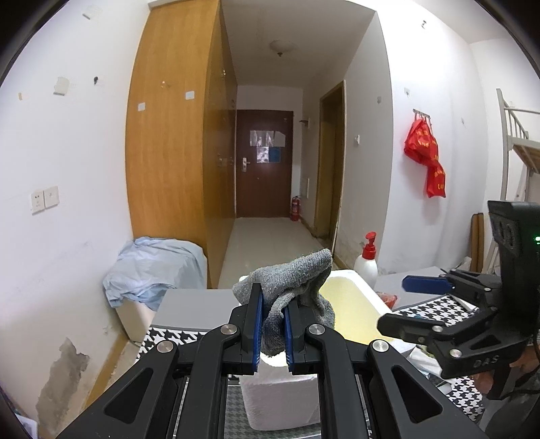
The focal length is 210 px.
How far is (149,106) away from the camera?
1010mm

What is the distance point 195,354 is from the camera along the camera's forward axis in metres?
0.068

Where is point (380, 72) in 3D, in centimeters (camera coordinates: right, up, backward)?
(83.5, 125.5, -106.6)

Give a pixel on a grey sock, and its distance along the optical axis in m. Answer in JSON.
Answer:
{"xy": [297, 277], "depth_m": 0.101}

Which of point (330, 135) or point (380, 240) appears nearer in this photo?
point (380, 240)

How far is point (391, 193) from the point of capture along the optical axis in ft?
4.163

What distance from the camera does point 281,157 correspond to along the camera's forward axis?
3613mm

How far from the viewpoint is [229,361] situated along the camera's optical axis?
0.066m

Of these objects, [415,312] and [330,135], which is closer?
[415,312]

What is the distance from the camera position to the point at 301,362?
65mm

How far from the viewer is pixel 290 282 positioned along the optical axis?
0.100 metres

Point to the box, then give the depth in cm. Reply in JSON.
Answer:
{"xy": [354, 304], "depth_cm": 26.3}

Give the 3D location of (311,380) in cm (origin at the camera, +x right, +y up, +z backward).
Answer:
(3.2, -11.8, -13.7)

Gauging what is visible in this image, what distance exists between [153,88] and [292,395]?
161.0 centimetres

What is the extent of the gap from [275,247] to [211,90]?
1.951 metres

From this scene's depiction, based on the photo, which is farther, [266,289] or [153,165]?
[153,165]

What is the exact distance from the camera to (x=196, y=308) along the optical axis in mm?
445

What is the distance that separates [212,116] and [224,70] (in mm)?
788

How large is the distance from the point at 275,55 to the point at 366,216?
7.596 feet
